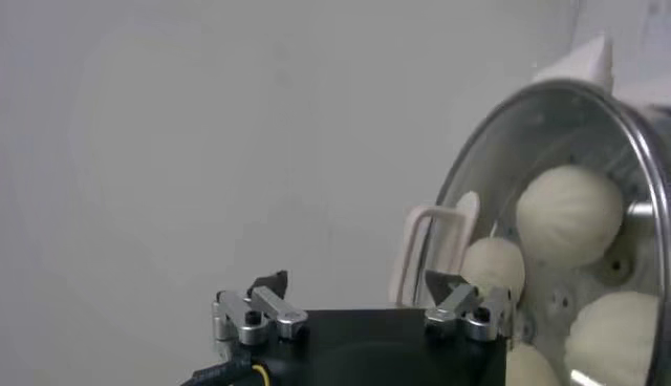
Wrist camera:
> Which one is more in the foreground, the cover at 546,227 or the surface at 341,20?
The cover at 546,227.
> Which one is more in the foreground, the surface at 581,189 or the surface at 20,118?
The surface at 581,189.
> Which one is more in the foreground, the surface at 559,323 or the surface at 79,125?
The surface at 559,323.
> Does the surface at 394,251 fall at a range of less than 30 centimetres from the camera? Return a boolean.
False
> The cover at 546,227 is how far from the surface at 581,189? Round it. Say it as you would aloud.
Three centimetres.
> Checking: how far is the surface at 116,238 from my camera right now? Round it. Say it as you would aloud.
Fifty-four centimetres.
